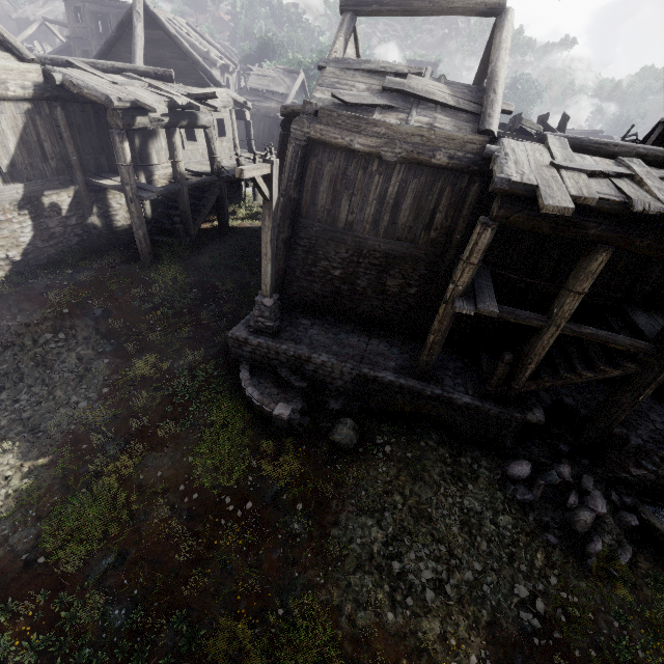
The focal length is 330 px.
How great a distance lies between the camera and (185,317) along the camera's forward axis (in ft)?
38.7

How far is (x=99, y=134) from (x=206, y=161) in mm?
5796

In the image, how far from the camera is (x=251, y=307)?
1260 centimetres

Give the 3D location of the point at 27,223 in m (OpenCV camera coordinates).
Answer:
(-9.39, -3.34, 10.24)

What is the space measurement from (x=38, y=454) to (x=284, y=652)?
23.1ft

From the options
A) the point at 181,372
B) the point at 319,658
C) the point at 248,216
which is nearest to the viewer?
the point at 319,658

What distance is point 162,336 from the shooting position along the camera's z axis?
1100 centimetres

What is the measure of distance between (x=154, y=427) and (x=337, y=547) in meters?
5.50

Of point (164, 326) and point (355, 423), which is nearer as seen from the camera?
point (355, 423)

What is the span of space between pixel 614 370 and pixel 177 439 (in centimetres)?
1080

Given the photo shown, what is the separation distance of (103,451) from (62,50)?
42.3 meters

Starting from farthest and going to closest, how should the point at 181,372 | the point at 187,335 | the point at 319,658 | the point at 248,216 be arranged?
the point at 248,216, the point at 187,335, the point at 181,372, the point at 319,658

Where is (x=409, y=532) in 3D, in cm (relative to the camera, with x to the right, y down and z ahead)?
(176, 458, 758)

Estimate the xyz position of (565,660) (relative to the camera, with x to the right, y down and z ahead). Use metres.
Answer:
(4.43, 6.22, 6.29)

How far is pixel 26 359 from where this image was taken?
9.41 metres

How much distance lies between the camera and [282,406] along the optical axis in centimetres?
881

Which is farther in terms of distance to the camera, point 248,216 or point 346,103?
point 248,216

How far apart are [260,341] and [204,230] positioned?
902 centimetres

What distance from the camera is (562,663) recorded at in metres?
6.24

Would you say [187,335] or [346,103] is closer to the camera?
[346,103]

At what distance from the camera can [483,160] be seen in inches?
307

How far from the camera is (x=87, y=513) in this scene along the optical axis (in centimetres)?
674

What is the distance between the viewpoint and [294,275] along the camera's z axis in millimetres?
11125
